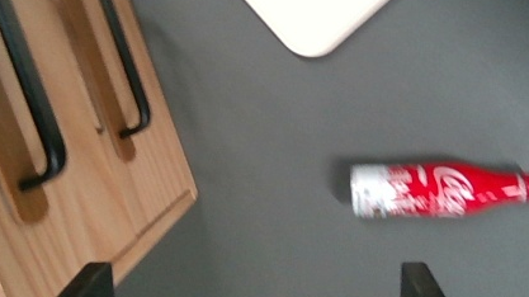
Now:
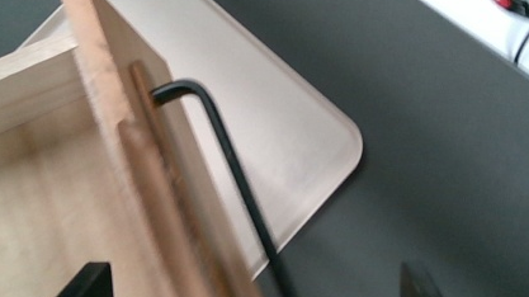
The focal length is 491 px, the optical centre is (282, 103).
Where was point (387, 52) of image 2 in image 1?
out of view
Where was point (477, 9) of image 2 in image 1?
out of view
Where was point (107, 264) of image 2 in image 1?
on the gripper
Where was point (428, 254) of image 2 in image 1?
out of view
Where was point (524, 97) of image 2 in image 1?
out of view
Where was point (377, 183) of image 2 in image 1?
out of view
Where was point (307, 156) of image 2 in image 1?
out of view
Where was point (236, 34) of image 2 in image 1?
out of view
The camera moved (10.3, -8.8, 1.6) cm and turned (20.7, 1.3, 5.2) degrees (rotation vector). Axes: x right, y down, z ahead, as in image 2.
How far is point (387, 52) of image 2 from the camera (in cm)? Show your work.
Same point in image 1: out of view, so can't triangulate
Depth ≈ 53.0 cm
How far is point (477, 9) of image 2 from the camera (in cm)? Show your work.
Same point in image 1: out of view, so can't triangulate
Depth ≈ 52.9 cm
